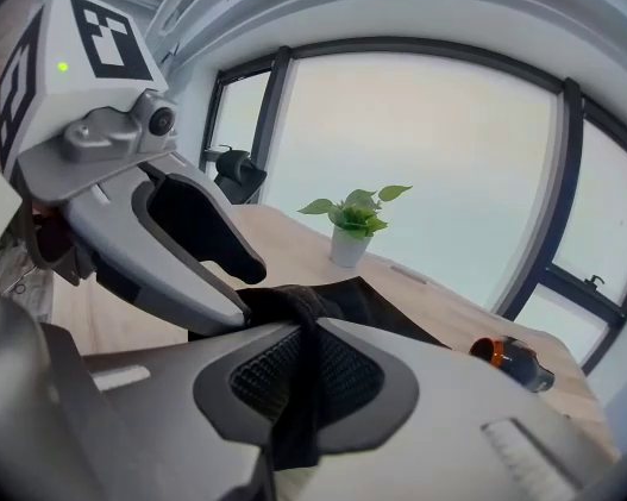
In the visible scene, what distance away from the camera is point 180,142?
1.290 metres

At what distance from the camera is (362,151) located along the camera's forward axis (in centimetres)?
82.8

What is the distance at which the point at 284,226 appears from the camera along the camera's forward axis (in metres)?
0.626

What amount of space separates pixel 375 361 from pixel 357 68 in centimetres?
123.1

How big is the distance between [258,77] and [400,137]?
1.198 meters

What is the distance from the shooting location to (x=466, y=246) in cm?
68.1

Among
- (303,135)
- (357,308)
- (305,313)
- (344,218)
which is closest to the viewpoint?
(305,313)

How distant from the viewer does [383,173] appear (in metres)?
0.803

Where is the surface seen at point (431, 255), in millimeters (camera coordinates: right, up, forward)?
(571, -33, 784)

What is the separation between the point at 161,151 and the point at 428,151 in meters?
0.936

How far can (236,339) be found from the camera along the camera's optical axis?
8.1 cm

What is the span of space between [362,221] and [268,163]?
1036mm

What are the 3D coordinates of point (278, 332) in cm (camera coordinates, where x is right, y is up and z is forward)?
(-1.9, -4.6, 9.5)

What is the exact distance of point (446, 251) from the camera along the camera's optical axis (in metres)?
0.738

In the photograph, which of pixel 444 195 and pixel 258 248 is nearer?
pixel 258 248

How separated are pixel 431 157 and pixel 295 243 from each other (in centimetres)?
72.3

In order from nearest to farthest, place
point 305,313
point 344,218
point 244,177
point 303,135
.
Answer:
1. point 305,313
2. point 344,218
3. point 244,177
4. point 303,135

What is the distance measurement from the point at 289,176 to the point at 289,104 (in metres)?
0.511

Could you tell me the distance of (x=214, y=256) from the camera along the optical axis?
0.403 ft

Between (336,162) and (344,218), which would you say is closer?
(344,218)

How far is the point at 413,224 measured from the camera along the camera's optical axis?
31.30 inches

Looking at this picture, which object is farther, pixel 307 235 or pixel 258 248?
pixel 307 235

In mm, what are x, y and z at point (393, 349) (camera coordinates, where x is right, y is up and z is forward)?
(36, -46, 74)
